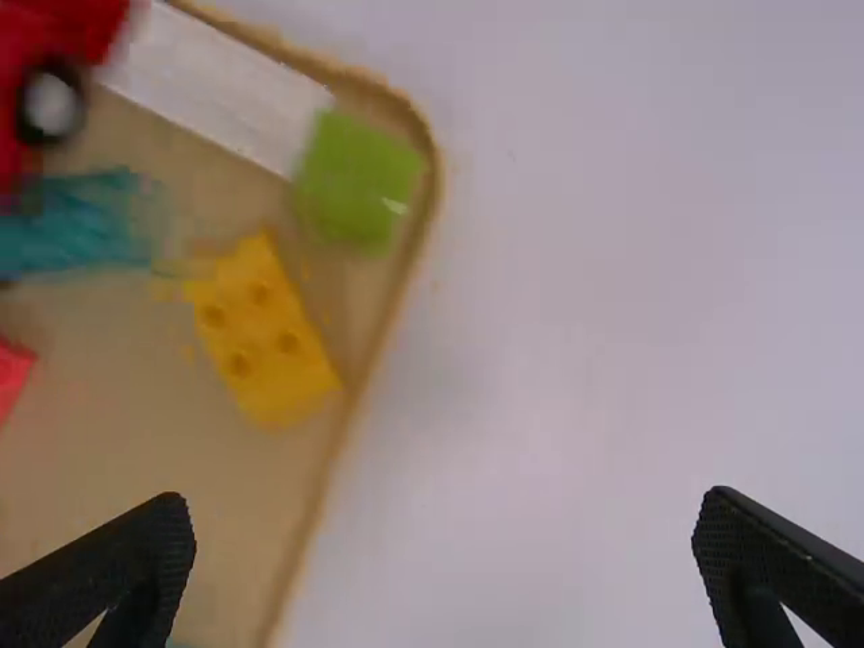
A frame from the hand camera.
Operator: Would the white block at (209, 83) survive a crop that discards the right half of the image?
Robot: yes
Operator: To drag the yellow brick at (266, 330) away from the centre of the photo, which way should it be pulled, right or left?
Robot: left
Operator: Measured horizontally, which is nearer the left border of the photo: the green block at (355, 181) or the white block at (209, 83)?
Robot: the white block
